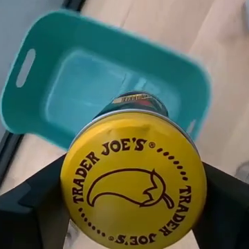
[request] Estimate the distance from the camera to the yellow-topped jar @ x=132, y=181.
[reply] 0.068m
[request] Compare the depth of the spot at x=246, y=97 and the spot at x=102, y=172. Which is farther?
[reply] the spot at x=246, y=97
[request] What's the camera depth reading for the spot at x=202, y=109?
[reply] 0.228m
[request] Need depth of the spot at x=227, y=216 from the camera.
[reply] 0.069m
